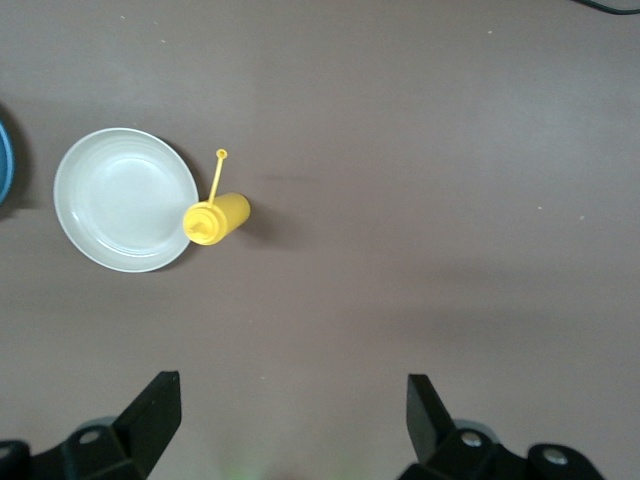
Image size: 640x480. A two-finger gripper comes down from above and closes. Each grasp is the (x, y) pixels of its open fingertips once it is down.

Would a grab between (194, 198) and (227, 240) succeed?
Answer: Yes

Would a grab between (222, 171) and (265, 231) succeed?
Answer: No

